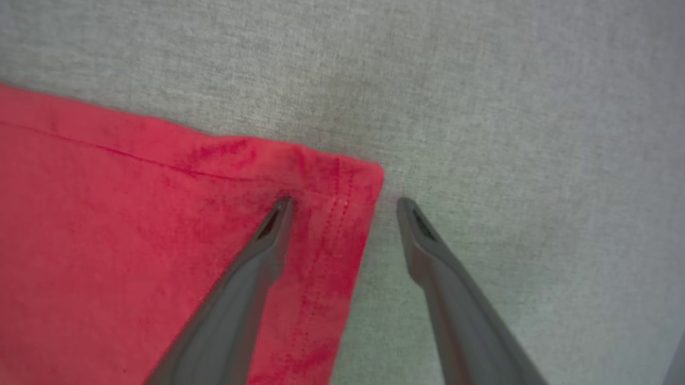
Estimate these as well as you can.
The camera's distance to pixel (562,366) comes out to 0.136 m.
In camera coordinates, pixel (67,352) has a depth of 0.092 m.
Seen from the camera, pixel (395,198) lies at a depth of 0.107 m.
The camera is separated from pixel (391,303) by 0.113 m.
Pixel (463,106) is at a depth of 0.107 m.
